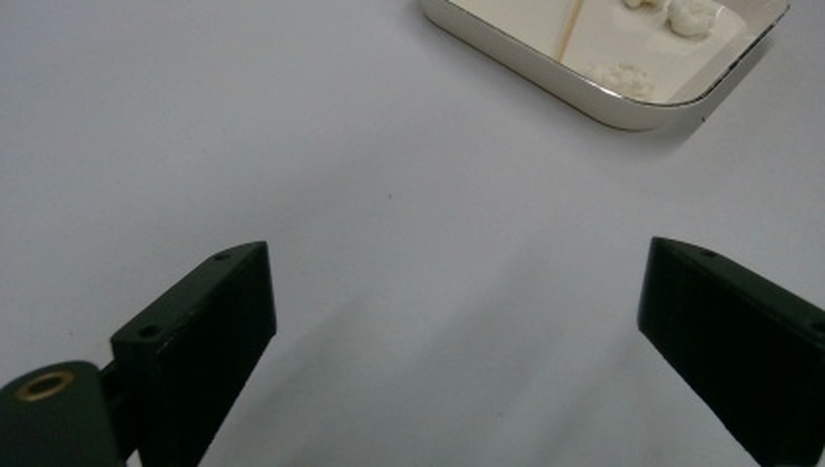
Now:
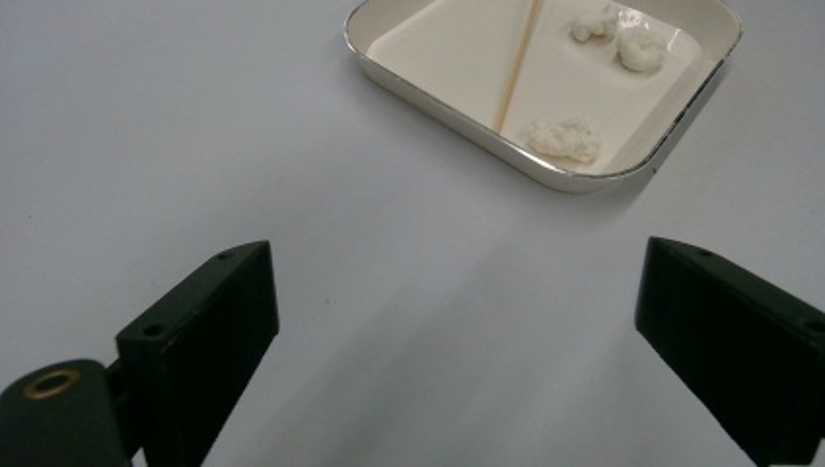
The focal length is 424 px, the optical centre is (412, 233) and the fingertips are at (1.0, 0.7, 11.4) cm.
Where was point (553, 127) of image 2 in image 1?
[611, 66]
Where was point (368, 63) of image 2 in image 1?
[434, 1]
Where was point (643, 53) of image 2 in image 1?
[693, 18]
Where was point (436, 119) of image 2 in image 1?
[496, 56]
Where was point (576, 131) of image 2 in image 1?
[633, 72]
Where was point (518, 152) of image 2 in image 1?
[580, 80]
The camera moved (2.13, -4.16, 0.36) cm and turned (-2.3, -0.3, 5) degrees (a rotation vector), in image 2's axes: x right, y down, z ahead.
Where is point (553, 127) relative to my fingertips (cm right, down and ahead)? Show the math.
Match in image 1: (611, 66)
Lens distortion: small
Corrected for the turn = (611, 66) rotated by (2.3, 0.3, -5) degrees = (601, 28)
Parallax in y = 28 - 127 = -99 px
Pixels from centre = 28 - 233 = -205 px
Depth = (focal length * move down - pixels from centre * move ahead) / parallax = (424 * (-4.16) - (-205) * 0.36) / (-99) = (-1763.84 - (-73.8)) / (-99) = -1690.04 / (-99) = 17.1 cm
Right of the camera = (x - centre x) * depth / focal length = (553 - 412) * 17.1 / 424 = 5.7 cm
Down from the camera = (y - centre y) * depth / focal length = (127 - 233) * 17.1 / 424 = -4.3 cm
From the fingertips = (right, down, depth) - fingertips = (5.7, -4.3, 17.1) - (1.0, 0.7, 11.4) = (4.7, -5.0, 5.7) cm
Would closing now pinch that exact spot? no
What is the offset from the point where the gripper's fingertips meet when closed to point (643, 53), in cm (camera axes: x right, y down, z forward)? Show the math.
Match in image 1: (693, 18)
Lens distortion: small
Corrected for the turn = (693, 18) rotated by (2.3, 0.3, -5) degrees = (682, -29)
Parallax in y = -29 - 53 = -82 px
Pixels from centre = -29 - 233 = -262 px
Depth = (focal length * move down - pixels from centre * move ahead) / parallax = (424 * (-4.16) - (-262) * 0.36) / (-82) = (-1763.84 - (-94.32)) / (-82) = -1669.52 / (-82) = 20.4 cm
Right of the camera ≈ 11.2 cm
Down from the camera ≈ -8.8 cm
From the fingertips = (right, down, depth) - fingertips = (11.2, -8.8, 20.4) - (1.0, 0.7, 11.4) = (10.2, -9.5, 9.0) cm
Would closing now pinch that exact spot? no
